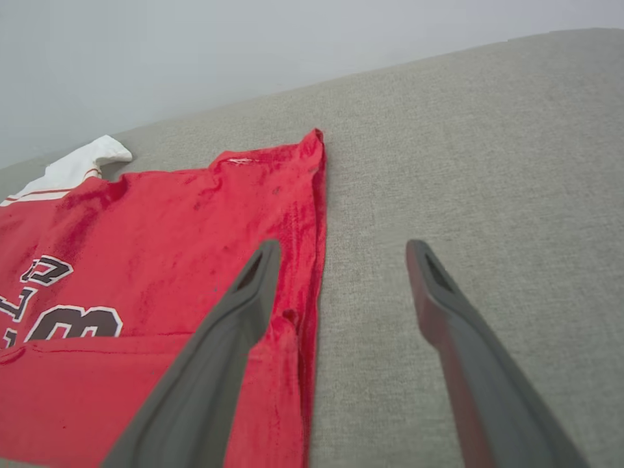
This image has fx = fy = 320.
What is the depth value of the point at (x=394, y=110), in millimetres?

287 millimetres

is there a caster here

No

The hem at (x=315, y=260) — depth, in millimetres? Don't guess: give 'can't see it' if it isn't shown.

205 millimetres

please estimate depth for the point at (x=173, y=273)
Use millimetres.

238 millimetres

